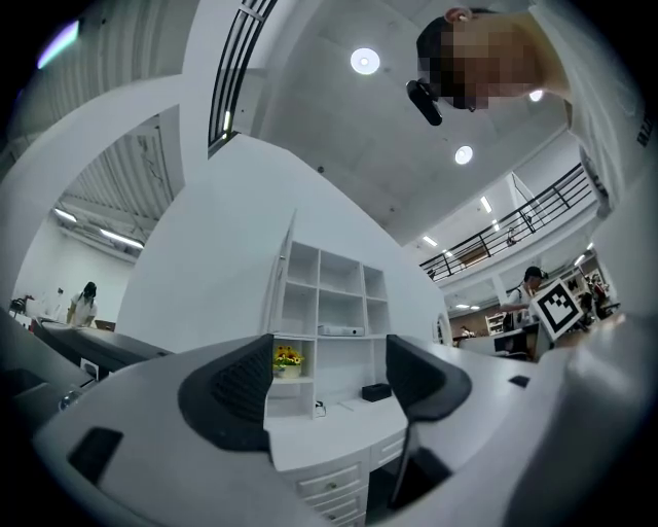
Tell me how much more distant point (377, 192) is than point (283, 189). Answer in centimetres. Round it. Say it as you would aloud.
Answer: Three hundred fifty-eight centimetres
Tell me how much more distant point (257, 279) is than point (309, 353). Answer in centimetres. Round it. Say it as you would aloud.
Answer: Twenty-two centimetres
Tell me how much more distant point (431, 139) is than point (194, 316). Answer in centimetres. Round it. Say it as you would aloud.
Answer: Two hundred fifty centimetres
Work out how far point (466, 223) is from the camera's viewpoint. Answer in centimetres. Round it. Say it as you would aloud.
Answer: Five hundred five centimetres
How far apart, point to point, are point (257, 279) and point (466, 223) in centimetres? Round it. Say it as you would aloud.
Answer: Seven hundred forty-three centimetres
Between point (377, 192) and point (431, 139), how far is it in centimetres? Round it. Say it as you would aloud.
Answer: Two hundred forty-six centimetres
